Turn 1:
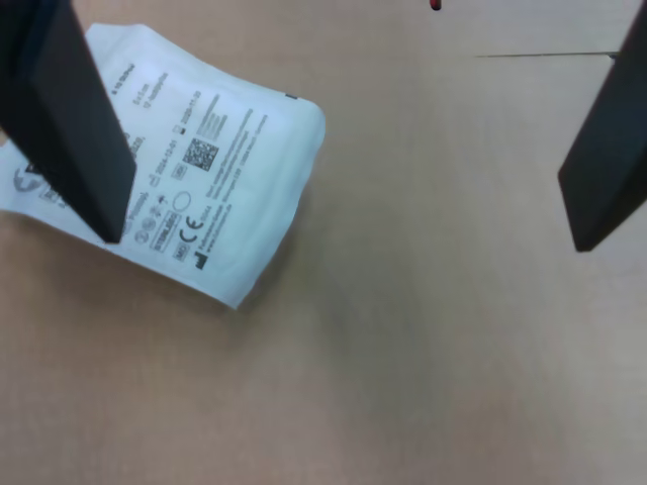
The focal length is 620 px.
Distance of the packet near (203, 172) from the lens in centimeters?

Approximately 18.0 cm.

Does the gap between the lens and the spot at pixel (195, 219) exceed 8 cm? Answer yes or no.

Yes.

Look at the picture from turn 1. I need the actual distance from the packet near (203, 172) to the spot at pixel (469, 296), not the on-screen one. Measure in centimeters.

Approximately 10.2 cm.

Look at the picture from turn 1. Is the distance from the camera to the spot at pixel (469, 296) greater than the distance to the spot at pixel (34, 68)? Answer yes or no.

Yes.

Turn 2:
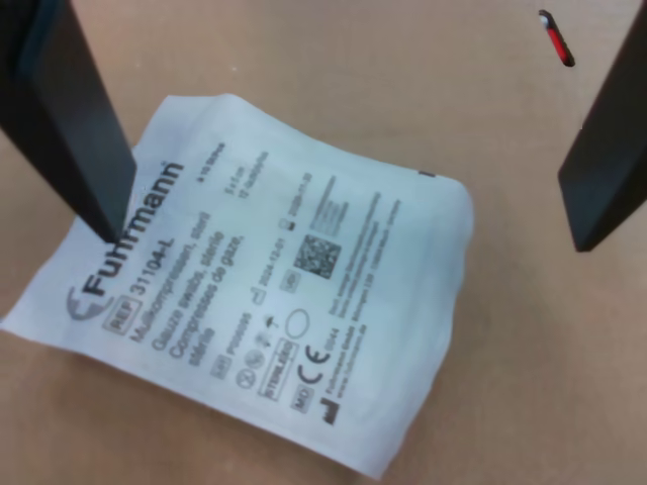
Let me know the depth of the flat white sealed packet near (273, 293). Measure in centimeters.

Approximately 12.3 cm.

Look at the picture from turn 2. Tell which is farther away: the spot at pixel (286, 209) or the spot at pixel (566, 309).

The spot at pixel (566, 309).

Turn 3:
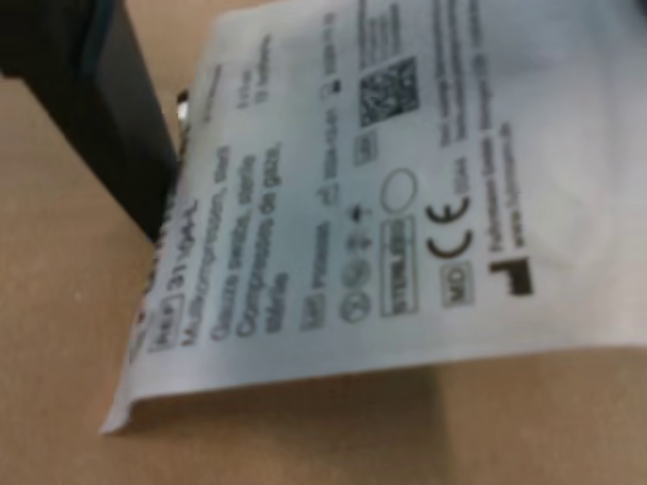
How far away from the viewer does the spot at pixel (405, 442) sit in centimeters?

Approximately 9.9 cm.

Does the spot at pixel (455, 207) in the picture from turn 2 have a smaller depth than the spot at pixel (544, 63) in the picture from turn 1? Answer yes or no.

Yes.

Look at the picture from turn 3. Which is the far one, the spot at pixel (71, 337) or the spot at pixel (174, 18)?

The spot at pixel (174, 18).

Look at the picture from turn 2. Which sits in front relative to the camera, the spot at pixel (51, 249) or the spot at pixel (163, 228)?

The spot at pixel (163, 228).

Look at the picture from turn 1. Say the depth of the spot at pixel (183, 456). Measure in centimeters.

Approximately 17.9 cm.

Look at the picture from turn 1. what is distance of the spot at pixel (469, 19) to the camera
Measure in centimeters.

Approximately 26.9 cm.

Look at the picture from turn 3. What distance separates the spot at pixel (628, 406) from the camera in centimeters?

Approximately 10.8 cm.

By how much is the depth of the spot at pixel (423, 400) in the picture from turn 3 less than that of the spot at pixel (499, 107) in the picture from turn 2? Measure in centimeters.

9.9 cm.

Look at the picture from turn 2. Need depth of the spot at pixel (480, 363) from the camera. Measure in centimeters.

Approximately 15.7 cm.

